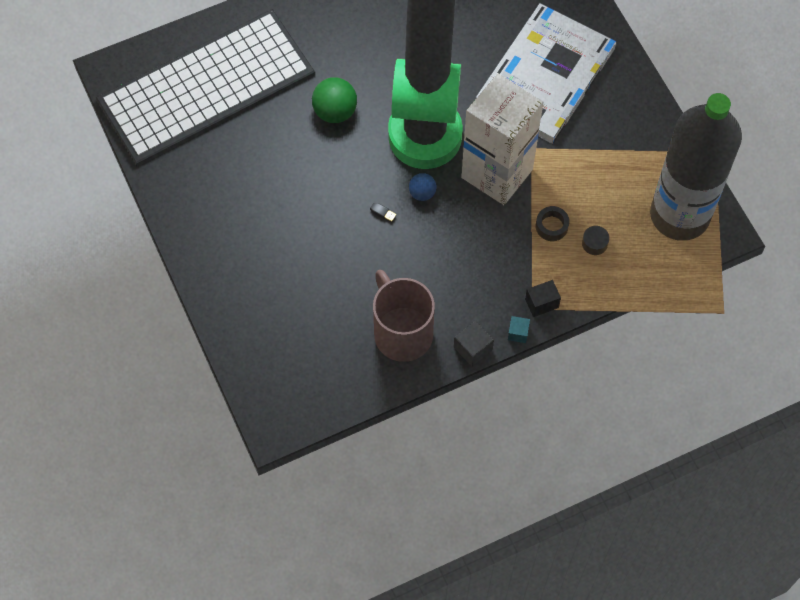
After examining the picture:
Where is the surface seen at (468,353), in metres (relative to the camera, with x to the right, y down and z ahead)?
(0.094, 0.073, 2.229)

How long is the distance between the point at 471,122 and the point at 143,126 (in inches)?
19.92

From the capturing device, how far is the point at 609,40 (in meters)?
2.445

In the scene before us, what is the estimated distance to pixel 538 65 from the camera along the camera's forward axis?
2428 millimetres

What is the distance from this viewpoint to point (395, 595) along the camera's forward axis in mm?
1597

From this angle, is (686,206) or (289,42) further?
(289,42)

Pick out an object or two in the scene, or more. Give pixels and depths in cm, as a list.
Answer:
- keyboard [204, 87]: 241.8 cm
- block [518, 329]: 225.2 cm

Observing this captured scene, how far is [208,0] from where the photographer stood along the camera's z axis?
3.388 m

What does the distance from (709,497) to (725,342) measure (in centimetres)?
131.1

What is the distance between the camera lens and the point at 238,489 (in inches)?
116.80

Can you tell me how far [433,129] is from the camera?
2.320 metres

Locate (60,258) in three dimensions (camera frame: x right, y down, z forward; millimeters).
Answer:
(-656, -80, 3152)

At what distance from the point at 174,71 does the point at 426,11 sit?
0.481 metres

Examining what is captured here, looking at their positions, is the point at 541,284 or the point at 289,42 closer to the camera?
the point at 541,284

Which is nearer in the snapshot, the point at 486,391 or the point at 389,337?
the point at 389,337

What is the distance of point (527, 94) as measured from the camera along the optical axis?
2.206 metres

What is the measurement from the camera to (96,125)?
10.728 ft

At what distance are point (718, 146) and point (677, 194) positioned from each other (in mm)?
132
